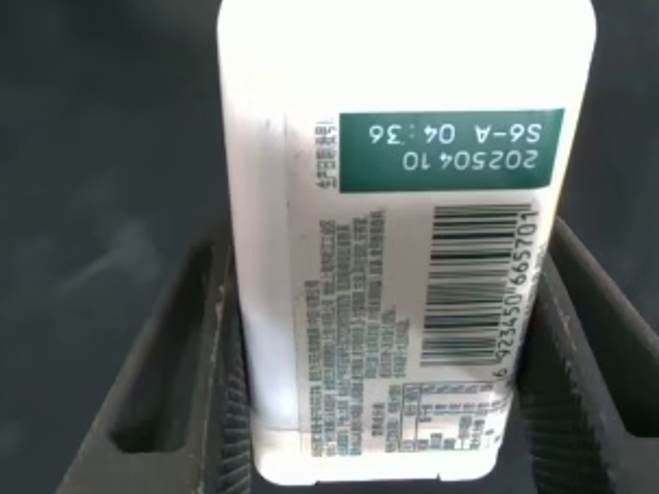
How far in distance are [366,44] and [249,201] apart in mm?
23

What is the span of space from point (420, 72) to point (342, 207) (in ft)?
0.061

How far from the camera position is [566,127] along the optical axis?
8.0 cm

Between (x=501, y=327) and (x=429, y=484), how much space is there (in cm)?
19.5

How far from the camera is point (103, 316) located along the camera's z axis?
0.202 metres

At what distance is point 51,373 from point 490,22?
165 mm

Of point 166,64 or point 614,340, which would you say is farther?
point 166,64

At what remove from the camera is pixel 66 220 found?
0.637ft

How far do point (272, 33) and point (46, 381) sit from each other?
6.09 inches

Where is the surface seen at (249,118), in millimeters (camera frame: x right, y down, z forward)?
(-9, -14, 78)

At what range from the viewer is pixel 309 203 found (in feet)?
0.276

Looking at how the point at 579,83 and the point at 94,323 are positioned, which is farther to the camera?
the point at 94,323

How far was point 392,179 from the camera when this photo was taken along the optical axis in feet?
0.270

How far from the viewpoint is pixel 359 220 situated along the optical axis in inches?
3.37

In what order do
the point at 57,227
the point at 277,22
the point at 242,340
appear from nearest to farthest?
the point at 277,22 < the point at 242,340 < the point at 57,227

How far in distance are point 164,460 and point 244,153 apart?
0.035 meters

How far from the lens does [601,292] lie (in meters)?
0.098

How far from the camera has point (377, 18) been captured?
0.073 m

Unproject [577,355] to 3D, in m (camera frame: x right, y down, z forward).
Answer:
(0.031, 0.014, 0.089)

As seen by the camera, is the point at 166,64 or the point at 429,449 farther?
the point at 166,64

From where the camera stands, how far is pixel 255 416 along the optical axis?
0.107 m

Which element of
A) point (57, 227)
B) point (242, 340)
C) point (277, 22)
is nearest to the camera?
point (277, 22)

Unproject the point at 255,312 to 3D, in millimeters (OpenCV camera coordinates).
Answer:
(-10, 9, 95)
